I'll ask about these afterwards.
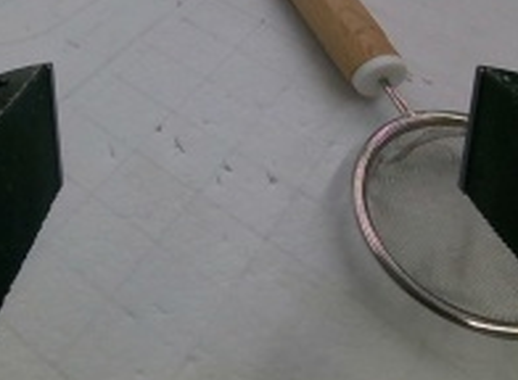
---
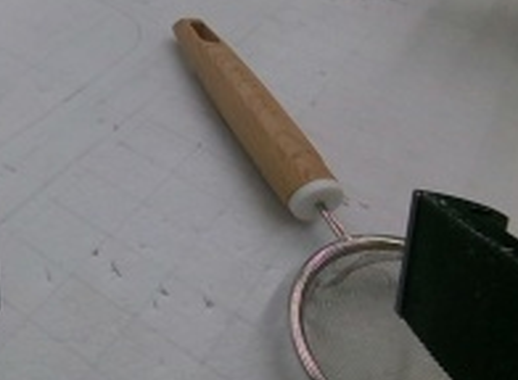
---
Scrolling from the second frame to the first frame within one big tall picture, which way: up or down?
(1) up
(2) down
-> 2
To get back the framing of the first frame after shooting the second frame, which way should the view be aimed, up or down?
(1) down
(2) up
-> 1
